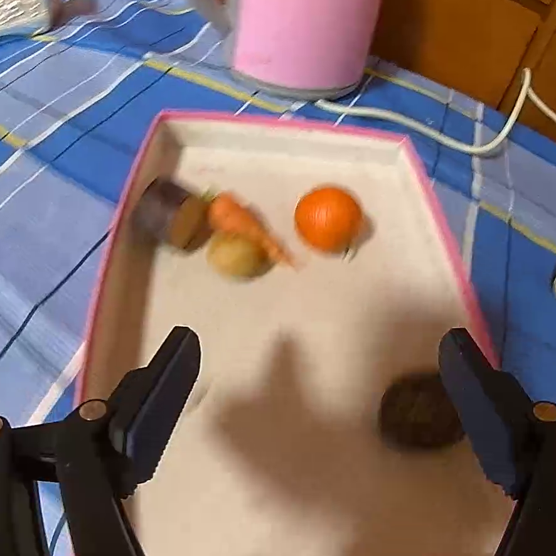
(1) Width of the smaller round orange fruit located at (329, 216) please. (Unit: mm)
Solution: 39
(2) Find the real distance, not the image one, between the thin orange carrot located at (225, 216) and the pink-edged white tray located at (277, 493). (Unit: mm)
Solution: 146
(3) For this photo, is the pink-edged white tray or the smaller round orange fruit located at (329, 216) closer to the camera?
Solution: pink-edged white tray
